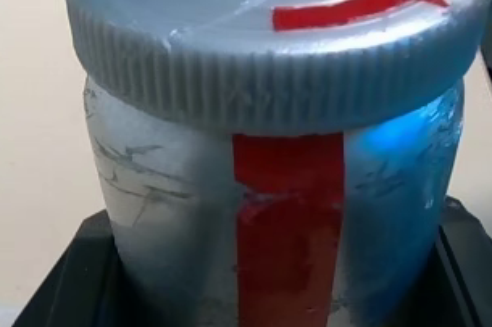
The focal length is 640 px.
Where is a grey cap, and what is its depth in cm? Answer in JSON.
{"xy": [279, 8], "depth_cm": 6.6}
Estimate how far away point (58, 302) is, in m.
0.089
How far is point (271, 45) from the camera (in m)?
0.061
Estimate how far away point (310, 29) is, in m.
0.063
